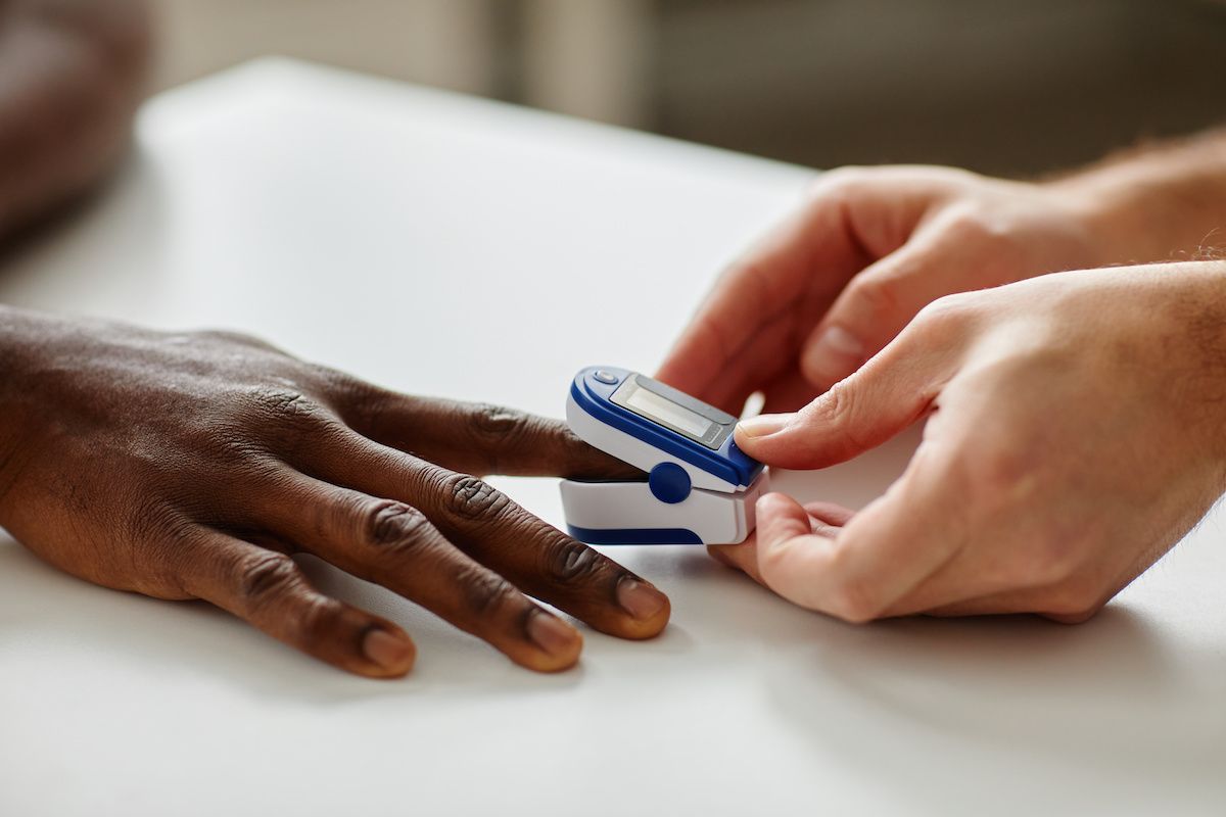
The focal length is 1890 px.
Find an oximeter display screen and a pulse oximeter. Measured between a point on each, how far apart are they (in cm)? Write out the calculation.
Oximeter display screen: at (674, 411), depth ≈ 51.0 cm
Pulse oximeter: at (669, 460), depth ≈ 49.3 cm
Gap across the image ≈ 1.3 cm
Depth gap = 51.0 - 49.3 = 1.7 cm
Distance = sqrt(gap across the image^2 + depth gap^2) = sqrt(1.3^2 + 1.7^2) = 2.1 cm
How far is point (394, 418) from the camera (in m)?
0.541
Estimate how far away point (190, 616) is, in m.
0.488
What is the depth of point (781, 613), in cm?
48.6
